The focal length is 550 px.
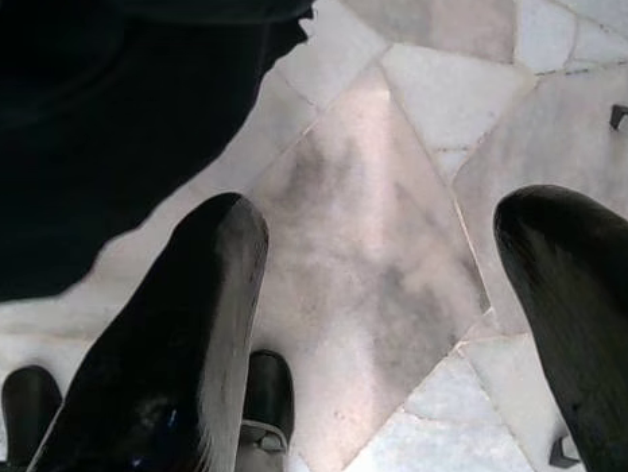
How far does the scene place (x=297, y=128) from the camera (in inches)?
26.79

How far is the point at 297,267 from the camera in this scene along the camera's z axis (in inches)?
26.26

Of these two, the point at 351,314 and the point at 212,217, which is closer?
the point at 212,217

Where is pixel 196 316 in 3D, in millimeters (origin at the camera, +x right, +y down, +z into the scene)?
(-14, 9, 64)

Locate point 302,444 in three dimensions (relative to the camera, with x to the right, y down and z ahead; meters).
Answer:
(-0.014, 0.246, 0.652)

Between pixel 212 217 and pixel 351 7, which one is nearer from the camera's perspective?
pixel 212 217

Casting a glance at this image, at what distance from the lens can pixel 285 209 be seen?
0.673 meters

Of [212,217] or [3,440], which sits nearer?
[212,217]

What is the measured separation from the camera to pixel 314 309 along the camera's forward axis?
663mm

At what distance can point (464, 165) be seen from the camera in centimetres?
68.1

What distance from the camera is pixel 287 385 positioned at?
641 millimetres

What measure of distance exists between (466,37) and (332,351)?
432 millimetres

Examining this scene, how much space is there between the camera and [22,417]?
61.9cm

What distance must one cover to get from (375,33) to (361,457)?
524mm

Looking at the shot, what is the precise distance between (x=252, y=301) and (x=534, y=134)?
67.5 centimetres

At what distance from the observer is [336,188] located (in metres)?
0.675

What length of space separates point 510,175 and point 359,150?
190mm

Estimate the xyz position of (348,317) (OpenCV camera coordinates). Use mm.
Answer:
(41, 98, 663)

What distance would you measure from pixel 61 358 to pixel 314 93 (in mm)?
449

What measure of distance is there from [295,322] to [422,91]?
331 millimetres

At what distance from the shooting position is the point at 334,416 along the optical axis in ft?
2.148
